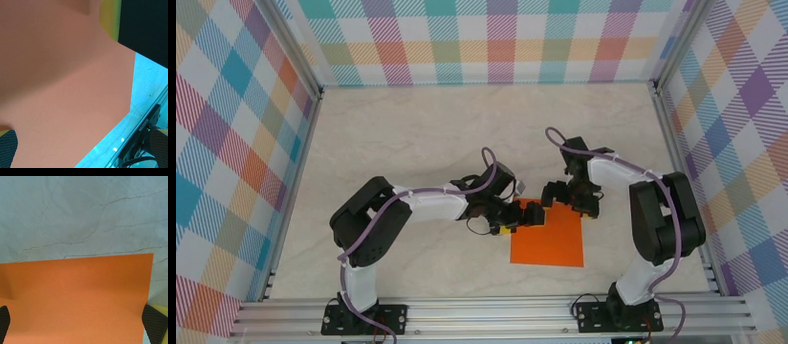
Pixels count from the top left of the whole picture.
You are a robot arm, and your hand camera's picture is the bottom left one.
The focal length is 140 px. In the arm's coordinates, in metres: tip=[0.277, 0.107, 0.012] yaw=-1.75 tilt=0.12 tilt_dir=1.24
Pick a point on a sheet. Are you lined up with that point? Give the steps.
Sheet: pixel (75, 291)
Going straight down, the gripper lands at: (76, 307)
Gap right in the image ≈ -0.001 m
Gap up in the image ≈ 0.014 m
Image right, in the arm's axes = (cos(yaw), sin(yaw)) = (cos(-1.75), sin(-1.75)) = (-0.178, -0.984)
Image up, in the arm's axes = (-sin(yaw), cos(yaw)) = (0.984, -0.178)
Move = gap right × image right + gap up × image up = -0.001 × (-0.178, -0.984) + 0.014 × (0.984, -0.178) = (0.014, -0.002) m
Goal = tip + move = (0.277, 0.107) + (0.014, -0.002) = (0.291, 0.105) m
Length of the move = √(0.014² + (-0.002)²) = 0.014 m
Lined up (within 0.02 m)? 0.014 < 0.02, so yes
